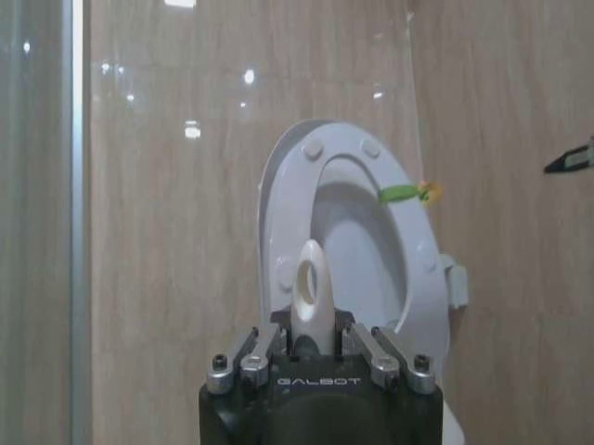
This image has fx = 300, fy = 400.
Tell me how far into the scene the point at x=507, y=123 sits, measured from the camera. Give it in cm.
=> Somewhere near 81.9 cm.
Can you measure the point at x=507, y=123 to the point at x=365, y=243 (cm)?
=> Estimated: 50.0 cm.
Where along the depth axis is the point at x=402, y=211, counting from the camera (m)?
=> Somewhere near 0.630 m.
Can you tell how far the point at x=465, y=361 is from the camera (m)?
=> 0.953 m, roughly.
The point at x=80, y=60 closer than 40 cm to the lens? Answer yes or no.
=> No
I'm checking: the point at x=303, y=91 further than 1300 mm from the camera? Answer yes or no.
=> No
